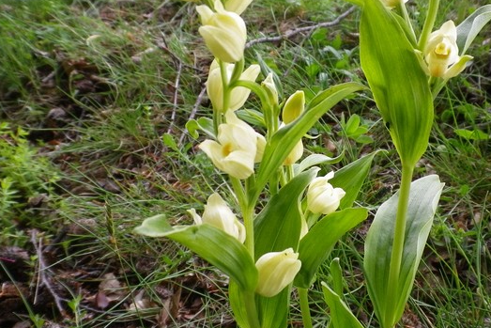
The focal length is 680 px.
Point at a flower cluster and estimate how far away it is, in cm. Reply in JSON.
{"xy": [233, 95], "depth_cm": 29.9}
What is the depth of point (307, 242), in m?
0.320
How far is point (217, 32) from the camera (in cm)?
26.4
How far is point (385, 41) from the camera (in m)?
0.297
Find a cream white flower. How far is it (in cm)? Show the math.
Position in the image: (235, 147)
Opposite edges: (225, 112), (244, 179)
Size in pixels = √((244 − 225)² + (179 − 112)²) = 70 px
Actual size ≈ 2.9 cm
Depth = focal length × actual size / size in pixels = 680 × 2.9 / 70 = 28.2 cm
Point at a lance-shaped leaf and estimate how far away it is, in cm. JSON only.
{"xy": [395, 79], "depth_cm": 30.6}
